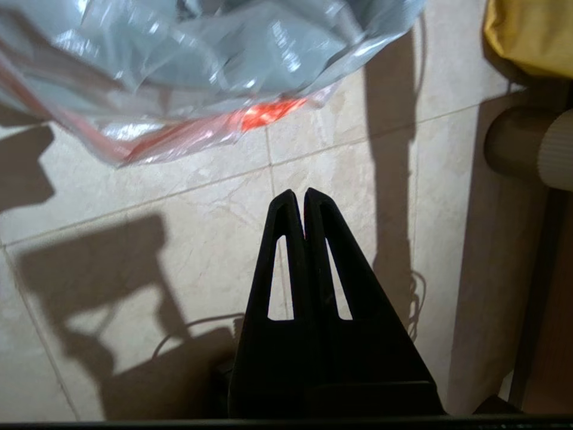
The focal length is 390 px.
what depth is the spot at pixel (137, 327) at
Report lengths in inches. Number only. 18.0
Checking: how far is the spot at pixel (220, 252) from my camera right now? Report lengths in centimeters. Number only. 49.8
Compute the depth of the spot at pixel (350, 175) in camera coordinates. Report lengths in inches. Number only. 23.5
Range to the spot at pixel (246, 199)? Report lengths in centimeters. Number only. 50.0
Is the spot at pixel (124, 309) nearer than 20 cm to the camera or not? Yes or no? no
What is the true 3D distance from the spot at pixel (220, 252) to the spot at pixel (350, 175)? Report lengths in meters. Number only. 0.233
